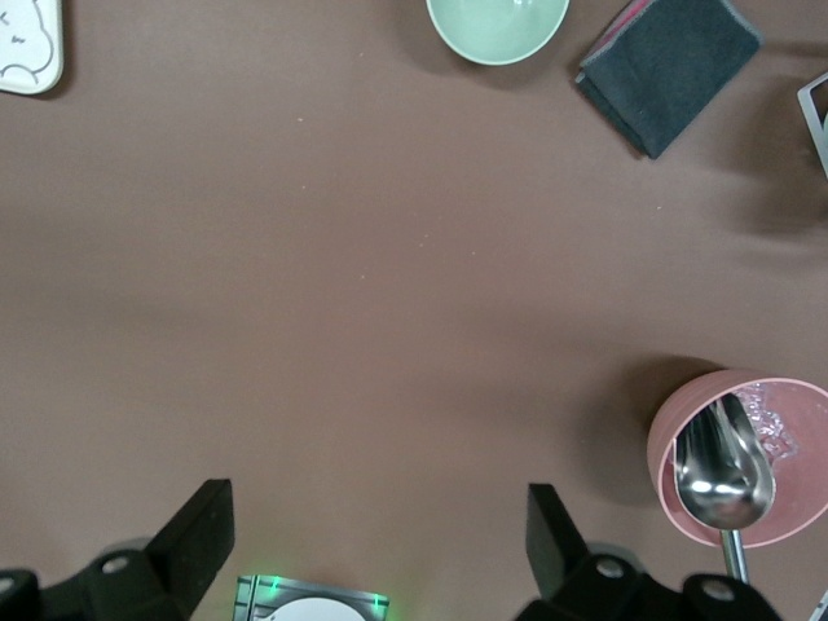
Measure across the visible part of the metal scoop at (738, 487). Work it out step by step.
Real span ≈ 9.4 cm
Endpoints: (688, 511), (771, 472)
Apparent span = √((771 − 688)² + (511 − 472)²) = 92 px
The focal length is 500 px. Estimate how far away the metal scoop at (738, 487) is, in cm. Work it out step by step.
Depth = focal length × real span ÷ apparent span = 500 × 9.4 ÷ 92 = 51.1 cm
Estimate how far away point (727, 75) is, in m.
0.463
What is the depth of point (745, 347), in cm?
55.1
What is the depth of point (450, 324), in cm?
53.7
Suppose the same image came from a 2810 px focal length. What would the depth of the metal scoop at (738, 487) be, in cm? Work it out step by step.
Depth = focal length × real span ÷ apparent span = 2810 × 9.4 ÷ 92 = 287.1 cm
